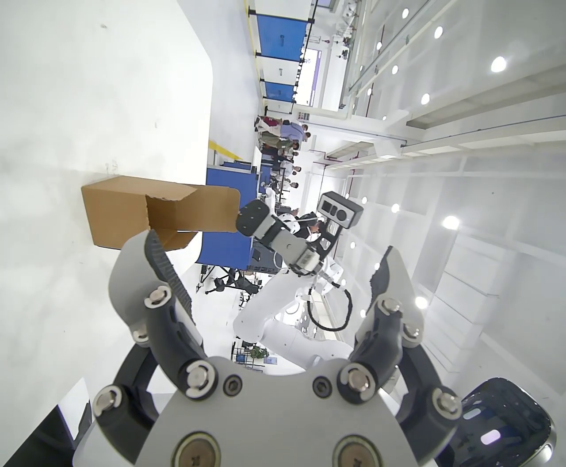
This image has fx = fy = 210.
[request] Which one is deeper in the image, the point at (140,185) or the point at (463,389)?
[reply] the point at (463,389)
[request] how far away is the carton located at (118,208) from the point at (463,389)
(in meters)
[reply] 6.41 m
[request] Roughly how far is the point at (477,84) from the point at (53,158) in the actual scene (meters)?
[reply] 5.48 m
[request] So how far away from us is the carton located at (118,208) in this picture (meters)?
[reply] 0.25 m
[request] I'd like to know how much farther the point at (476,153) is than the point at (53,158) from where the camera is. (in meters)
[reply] 3.85 m
